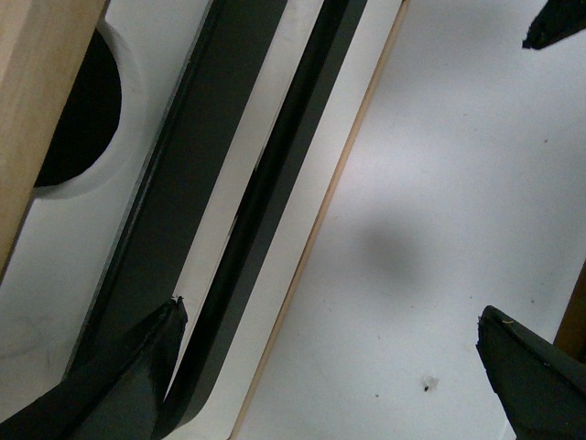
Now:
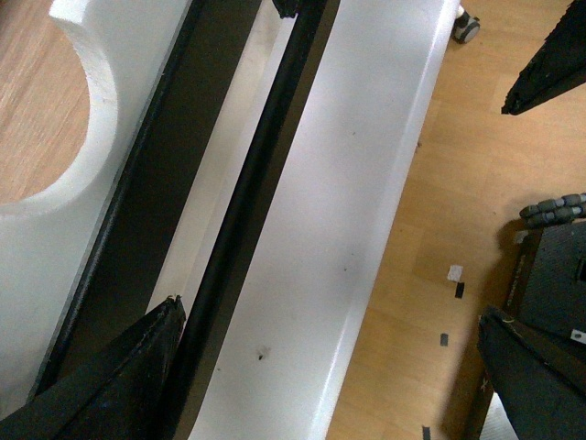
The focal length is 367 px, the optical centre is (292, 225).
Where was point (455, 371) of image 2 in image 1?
hidden
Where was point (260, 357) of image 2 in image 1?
[426, 389]
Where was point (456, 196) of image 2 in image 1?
hidden
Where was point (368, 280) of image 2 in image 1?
[561, 315]
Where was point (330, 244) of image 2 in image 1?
[513, 270]
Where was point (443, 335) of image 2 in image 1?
hidden
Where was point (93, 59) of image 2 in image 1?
moved
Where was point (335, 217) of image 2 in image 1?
[520, 239]
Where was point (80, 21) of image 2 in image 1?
moved
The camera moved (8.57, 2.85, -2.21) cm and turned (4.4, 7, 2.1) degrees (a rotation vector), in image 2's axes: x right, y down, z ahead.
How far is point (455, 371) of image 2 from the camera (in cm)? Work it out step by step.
Match in image 1: hidden, so can't triangulate
Depth ≈ 88.3 cm
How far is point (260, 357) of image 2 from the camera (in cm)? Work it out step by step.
Match in image 1: (426, 389)
Lens distortion: small
Without the rotation = (426, 389) rotated by (-4.4, -7, -2.1) degrees = (387, 413)
Shift in x = 387 - 260 = 127 px
Pixels from centre = 387 - 292 = 95 px
Depth = (focal length · move right - pixels from centre · move ahead) / shift = (367 · 8.57 - 95 · (-2.21)) / 127 = (3145.19 - (-209.95)) / 127 = 3355.14 / 127 = 26.4 cm
